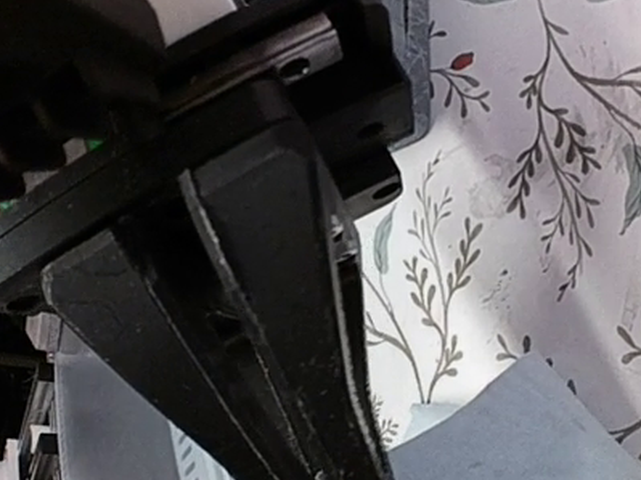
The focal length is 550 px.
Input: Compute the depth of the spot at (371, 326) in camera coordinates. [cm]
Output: 21.2 cm
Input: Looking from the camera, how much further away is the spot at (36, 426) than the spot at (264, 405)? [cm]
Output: 62.9 cm
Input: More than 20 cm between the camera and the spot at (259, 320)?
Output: nope
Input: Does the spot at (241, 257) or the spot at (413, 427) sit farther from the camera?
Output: the spot at (413, 427)
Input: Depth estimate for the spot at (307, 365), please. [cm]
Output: 8.8 cm
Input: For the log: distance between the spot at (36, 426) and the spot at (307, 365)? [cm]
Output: 80.5 cm
